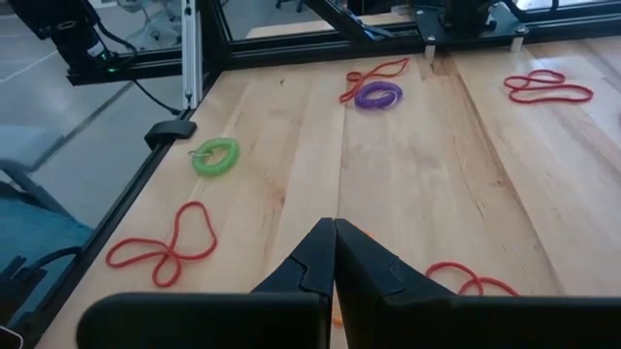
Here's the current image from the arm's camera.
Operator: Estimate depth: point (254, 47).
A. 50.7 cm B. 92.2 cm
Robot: A
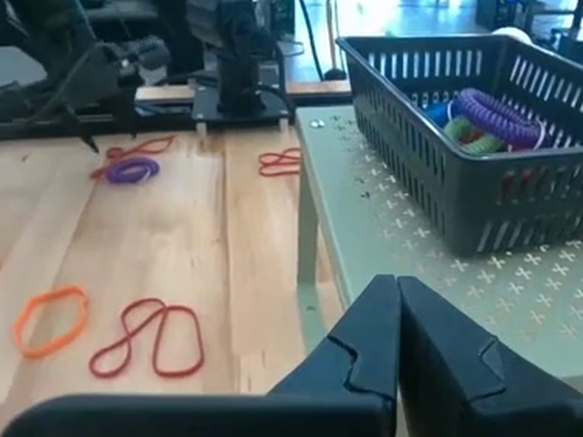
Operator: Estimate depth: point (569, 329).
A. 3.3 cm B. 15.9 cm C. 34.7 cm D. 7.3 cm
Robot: B
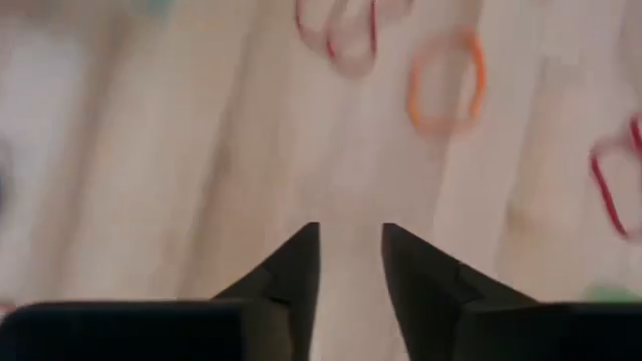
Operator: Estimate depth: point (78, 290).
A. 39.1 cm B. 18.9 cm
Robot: B
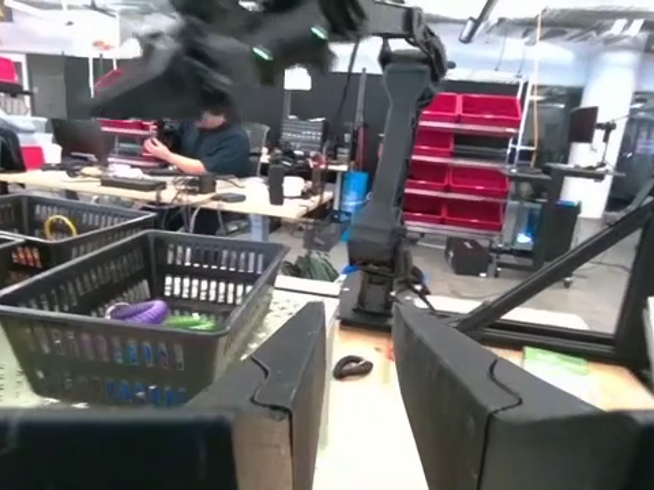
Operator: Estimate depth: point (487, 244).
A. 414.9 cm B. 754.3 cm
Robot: A
